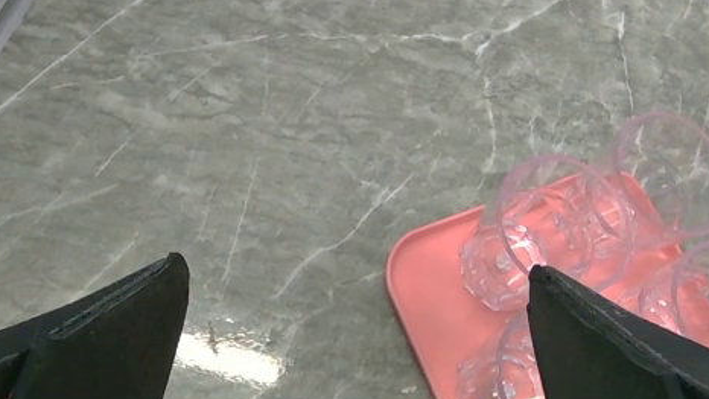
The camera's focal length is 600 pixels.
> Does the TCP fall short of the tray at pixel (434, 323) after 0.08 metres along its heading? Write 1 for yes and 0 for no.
1
